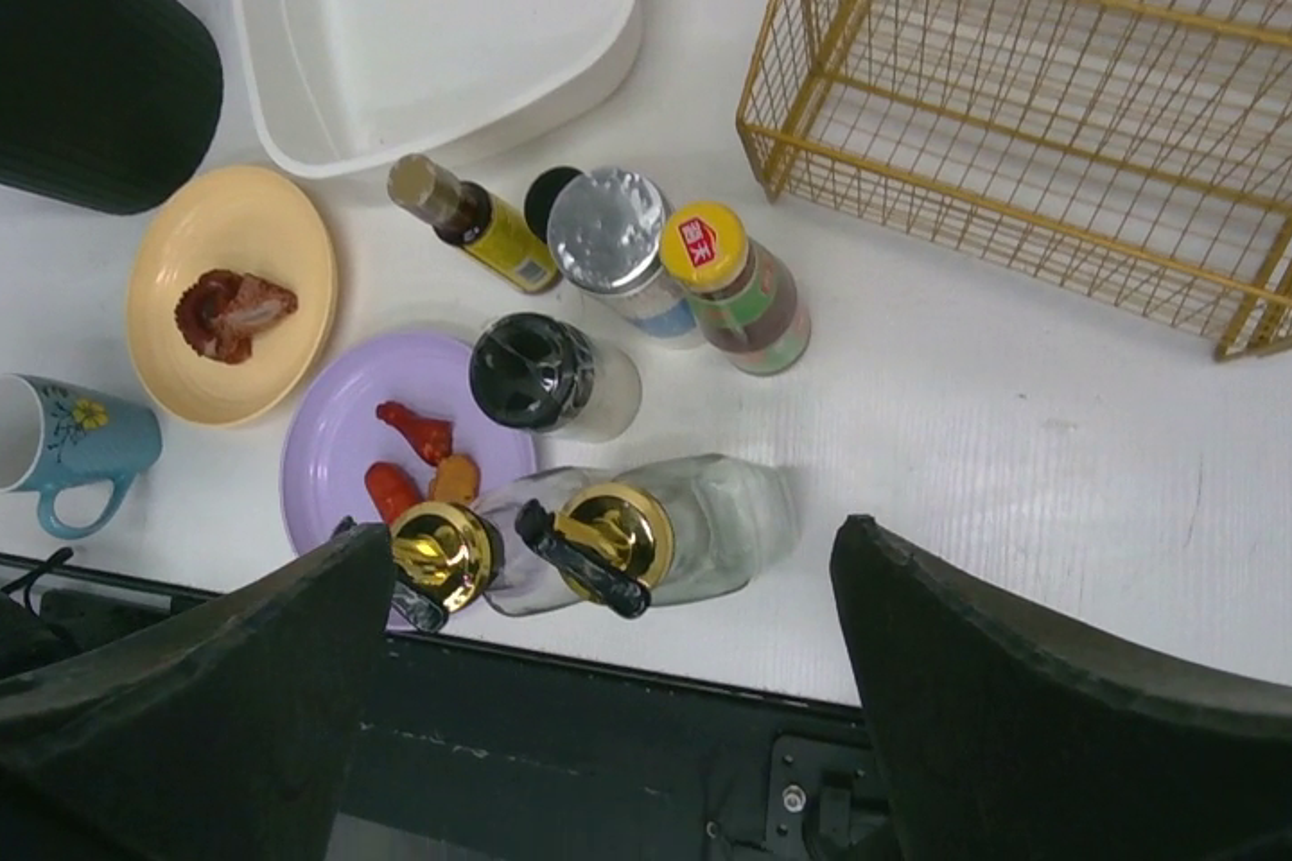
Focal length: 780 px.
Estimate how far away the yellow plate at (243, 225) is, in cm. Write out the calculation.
Actual size ≈ 19.7 cm
Edges: (232, 167), (232, 424)
Apparent size = 424 - 167 = 257 px
Depth = focal length · actual size / apparent size = 780 · 19.7 / 257 = 59.8 cm
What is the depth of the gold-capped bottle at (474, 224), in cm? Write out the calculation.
Actual size ≈ 3.3 cm
Edges: (460, 247), (493, 195)
Apparent size = √((493 - 460)² + (247 - 195)²) = 62 px
Depth = focal length · actual size / apparent size = 780 · 3.3 / 62 = 41.5 cm
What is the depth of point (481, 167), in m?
0.543
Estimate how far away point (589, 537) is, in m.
0.205
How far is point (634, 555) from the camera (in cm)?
21.1
